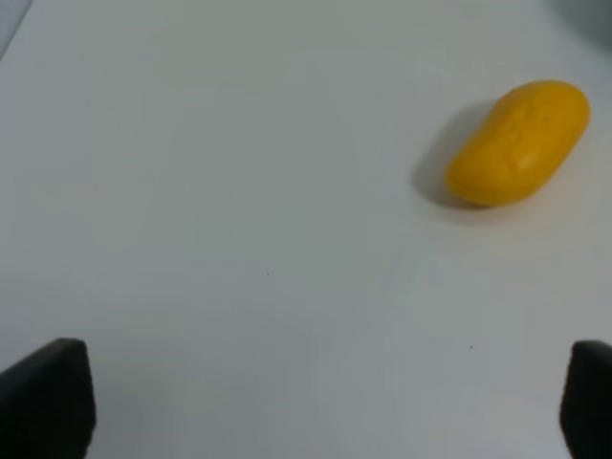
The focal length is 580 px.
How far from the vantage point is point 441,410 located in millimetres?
357

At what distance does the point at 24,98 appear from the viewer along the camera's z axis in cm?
46.9

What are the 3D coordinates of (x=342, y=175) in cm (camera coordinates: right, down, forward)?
(2.4, -4.4, 44.0)

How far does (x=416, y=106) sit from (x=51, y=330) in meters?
0.312

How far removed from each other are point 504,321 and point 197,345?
0.665 feet

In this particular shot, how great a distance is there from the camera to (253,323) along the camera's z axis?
1.255 ft

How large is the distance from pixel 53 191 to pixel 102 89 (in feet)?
0.325

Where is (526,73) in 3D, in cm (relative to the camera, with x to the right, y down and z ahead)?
(17.5, -13.0, 47.7)

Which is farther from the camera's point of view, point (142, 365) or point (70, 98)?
point (70, 98)

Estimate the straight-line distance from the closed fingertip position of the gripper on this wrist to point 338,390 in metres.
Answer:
0.248

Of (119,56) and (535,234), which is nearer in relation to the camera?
(535,234)

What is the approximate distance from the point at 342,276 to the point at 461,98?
182mm

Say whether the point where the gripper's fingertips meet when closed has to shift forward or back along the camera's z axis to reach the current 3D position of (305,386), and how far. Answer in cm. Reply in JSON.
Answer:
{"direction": "forward", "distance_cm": 23.8}

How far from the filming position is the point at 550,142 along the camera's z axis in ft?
1.278

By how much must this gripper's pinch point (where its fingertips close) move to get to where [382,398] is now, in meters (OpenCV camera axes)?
(0.041, 0.072, 0.236)

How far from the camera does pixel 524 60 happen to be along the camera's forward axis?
1.582 ft

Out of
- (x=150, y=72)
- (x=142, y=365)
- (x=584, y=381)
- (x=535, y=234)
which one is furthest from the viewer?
(x=150, y=72)

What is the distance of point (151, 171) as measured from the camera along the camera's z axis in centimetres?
43.9

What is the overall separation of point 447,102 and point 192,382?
0.943 feet

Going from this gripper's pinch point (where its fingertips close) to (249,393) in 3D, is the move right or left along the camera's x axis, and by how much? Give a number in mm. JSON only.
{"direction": "left", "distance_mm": 42}

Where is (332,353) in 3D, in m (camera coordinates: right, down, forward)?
(0.014, 0.077, 0.374)

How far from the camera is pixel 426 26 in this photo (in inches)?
19.62

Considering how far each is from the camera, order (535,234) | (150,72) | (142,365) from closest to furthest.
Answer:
(142,365) < (535,234) < (150,72)

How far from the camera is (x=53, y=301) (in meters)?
0.386

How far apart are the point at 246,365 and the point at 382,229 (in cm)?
13.7

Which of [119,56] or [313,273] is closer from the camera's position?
[313,273]

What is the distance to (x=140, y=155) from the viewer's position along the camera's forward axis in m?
0.446
